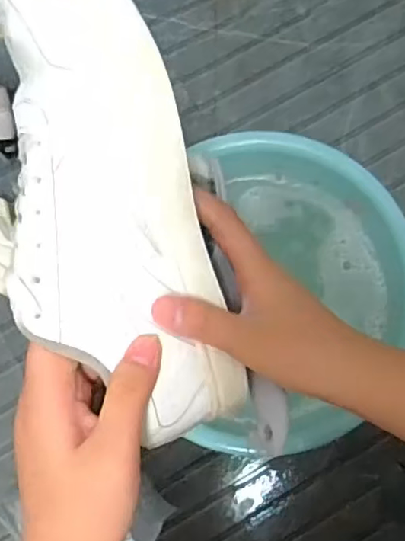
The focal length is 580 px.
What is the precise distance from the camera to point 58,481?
263 mm

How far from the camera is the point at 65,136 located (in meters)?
0.277

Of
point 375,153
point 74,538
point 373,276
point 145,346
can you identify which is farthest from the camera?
point 375,153

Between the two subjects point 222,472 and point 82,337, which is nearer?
point 82,337

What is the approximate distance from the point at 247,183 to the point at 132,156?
1.622 feet

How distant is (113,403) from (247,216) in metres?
0.510

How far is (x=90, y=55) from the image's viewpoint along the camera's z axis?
273mm

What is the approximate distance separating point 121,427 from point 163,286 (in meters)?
0.072

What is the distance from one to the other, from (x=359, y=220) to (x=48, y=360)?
54.4cm

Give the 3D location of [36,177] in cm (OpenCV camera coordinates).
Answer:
(-7.3, -4.1, 27.7)

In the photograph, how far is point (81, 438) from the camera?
10.69 inches

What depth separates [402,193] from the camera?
801mm

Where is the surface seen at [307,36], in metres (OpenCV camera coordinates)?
(0.157, -0.341, 0.865)

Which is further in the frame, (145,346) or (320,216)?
(320,216)

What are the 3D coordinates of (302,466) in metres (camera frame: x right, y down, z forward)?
(0.132, 0.260, 0.739)

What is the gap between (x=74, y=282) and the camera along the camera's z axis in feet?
0.913

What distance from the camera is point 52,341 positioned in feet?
0.897

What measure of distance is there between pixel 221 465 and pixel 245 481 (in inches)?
1.56

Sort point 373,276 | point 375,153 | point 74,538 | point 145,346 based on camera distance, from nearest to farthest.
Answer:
point 74,538 < point 145,346 < point 373,276 < point 375,153

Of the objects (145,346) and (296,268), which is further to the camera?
(296,268)

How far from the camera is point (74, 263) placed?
0.278 meters

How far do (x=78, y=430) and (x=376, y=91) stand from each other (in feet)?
2.379

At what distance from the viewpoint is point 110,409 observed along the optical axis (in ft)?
0.899
